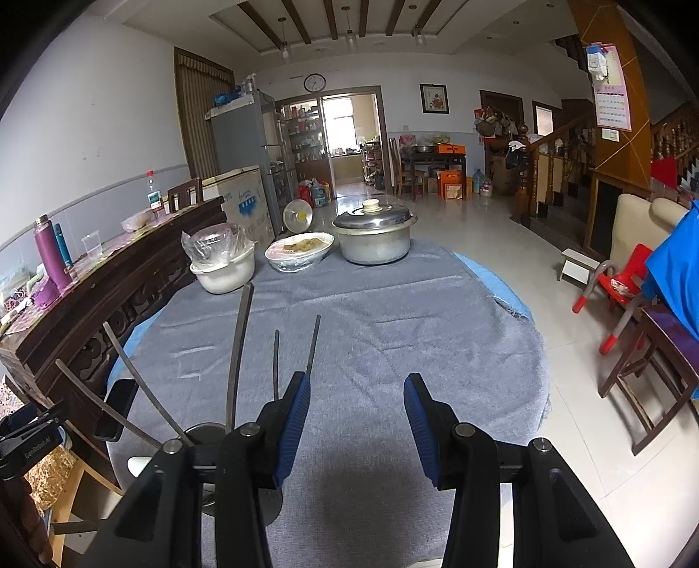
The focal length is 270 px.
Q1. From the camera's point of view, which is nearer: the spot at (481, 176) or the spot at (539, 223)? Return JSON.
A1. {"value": "spot at (539, 223)"}

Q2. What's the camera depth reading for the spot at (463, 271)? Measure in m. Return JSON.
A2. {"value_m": 0.56}

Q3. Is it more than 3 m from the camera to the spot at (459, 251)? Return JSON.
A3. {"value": false}

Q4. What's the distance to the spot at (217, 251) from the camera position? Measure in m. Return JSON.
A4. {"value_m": 0.56}

